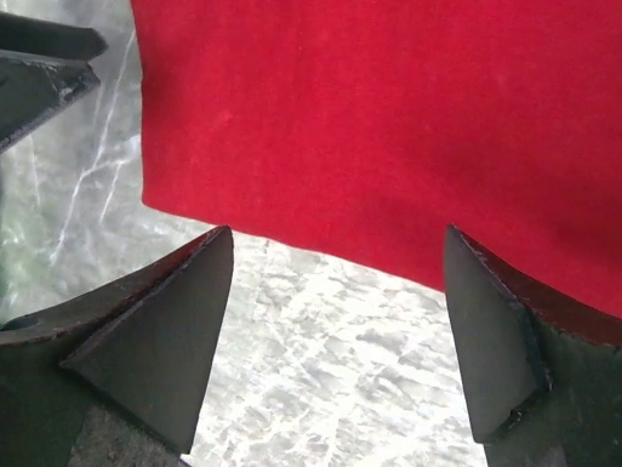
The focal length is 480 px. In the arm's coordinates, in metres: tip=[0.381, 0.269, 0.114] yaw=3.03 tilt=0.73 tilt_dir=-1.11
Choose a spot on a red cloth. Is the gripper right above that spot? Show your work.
Red cloth: at (380, 68)
Spot straight below the gripper: (416, 176)
Error right in the image ≈ -0.019 m
Error up in the image ≈ 0.047 m
Image right, in the arm's axes = (cos(yaw), sin(yaw)) = (cos(3.03), sin(3.03)) = (-0.994, 0.111)
Image up, in the arm's axes = (-sin(yaw), cos(yaw)) = (-0.111, -0.994)
Move = error right × image right + error up × image up = -0.019 × (-0.994, 0.111) + 0.047 × (-0.111, -0.994) = (0.014, -0.049) m
Target = tip + move = (0.381, 0.269) + (0.014, -0.049) = (0.395, 0.220) m
Length of the move = √(0.014² + (-0.049)²) = 0.051 m
Lined up (within 0.02 m)? 0.051 ≥ 0.02, so no
